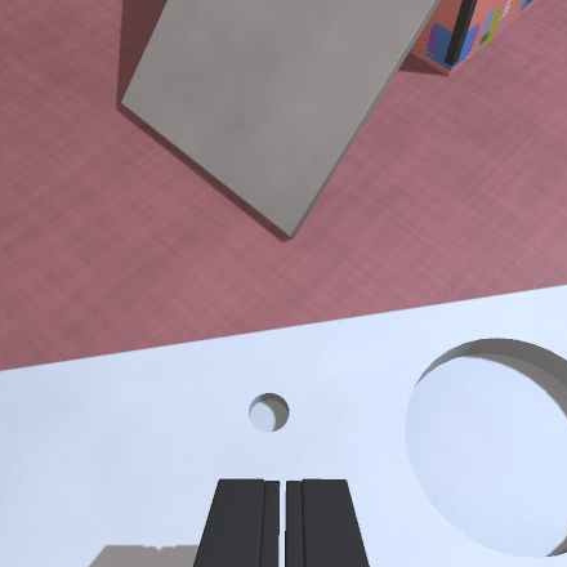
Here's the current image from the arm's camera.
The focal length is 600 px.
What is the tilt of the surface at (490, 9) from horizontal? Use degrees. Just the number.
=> 90
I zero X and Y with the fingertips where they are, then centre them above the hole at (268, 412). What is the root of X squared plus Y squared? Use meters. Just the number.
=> 0.03
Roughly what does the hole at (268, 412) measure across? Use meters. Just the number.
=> 0.01
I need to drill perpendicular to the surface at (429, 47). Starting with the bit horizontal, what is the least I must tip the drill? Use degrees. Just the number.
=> 0
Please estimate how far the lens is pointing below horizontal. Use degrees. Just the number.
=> 60
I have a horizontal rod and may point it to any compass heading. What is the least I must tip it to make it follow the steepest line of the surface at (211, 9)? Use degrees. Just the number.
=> 44
